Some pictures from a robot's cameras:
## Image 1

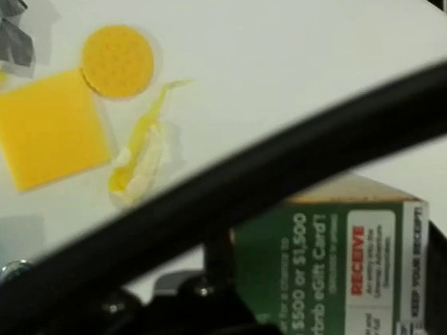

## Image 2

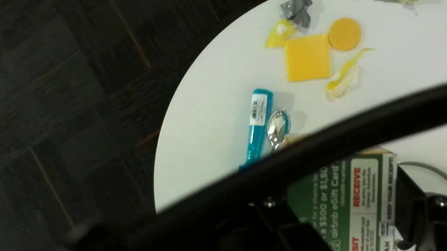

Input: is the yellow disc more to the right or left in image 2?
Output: right
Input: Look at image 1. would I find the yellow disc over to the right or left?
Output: left
